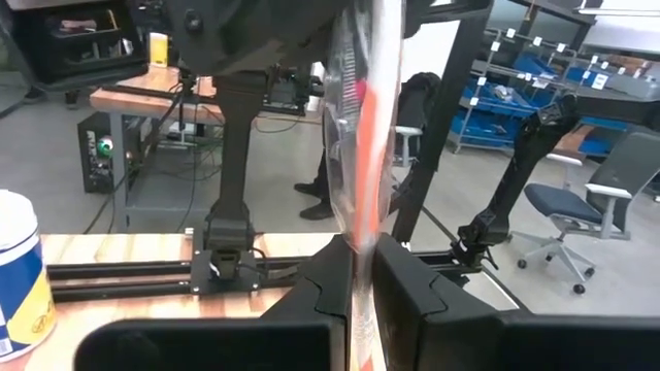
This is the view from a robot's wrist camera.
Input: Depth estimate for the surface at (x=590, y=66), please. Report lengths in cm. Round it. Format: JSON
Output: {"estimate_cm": 482}
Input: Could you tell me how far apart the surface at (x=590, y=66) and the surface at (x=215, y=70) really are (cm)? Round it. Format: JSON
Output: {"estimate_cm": 630}
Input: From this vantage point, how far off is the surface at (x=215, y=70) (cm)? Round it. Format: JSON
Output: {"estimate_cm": 11}
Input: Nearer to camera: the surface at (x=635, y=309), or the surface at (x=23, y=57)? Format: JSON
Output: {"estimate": "surface at (x=23, y=57)"}
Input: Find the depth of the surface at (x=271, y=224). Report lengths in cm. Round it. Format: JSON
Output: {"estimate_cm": 232}
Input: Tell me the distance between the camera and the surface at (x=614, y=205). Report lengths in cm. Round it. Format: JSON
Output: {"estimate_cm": 228}
